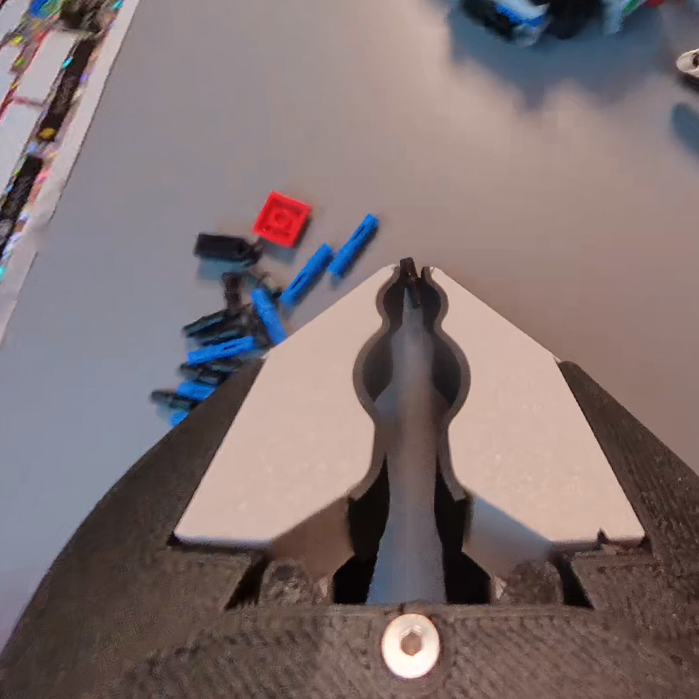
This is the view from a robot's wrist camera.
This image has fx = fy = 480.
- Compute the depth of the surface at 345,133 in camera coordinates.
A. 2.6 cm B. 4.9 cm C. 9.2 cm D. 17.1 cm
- D. 17.1 cm
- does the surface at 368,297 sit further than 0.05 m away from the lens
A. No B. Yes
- B. Yes
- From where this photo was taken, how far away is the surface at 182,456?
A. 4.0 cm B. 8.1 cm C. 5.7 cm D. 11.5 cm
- B. 8.1 cm
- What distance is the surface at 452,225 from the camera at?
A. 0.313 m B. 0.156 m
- B. 0.156 m
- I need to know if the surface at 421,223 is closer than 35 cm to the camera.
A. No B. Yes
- B. Yes
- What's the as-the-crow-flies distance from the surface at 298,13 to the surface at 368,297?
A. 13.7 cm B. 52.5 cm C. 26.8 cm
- A. 13.7 cm
